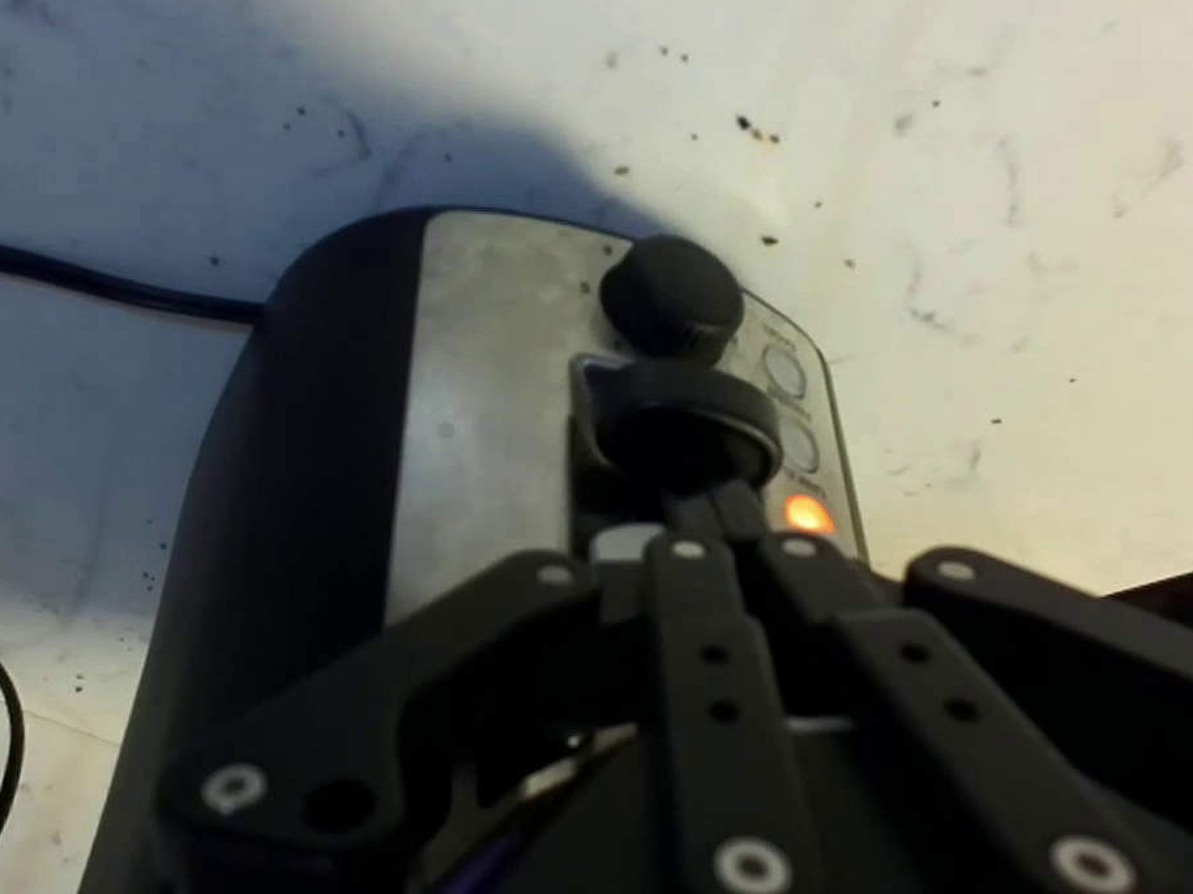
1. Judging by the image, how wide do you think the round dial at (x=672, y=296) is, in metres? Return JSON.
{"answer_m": 0.027}
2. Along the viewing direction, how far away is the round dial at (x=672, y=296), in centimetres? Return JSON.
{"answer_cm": 18.6}
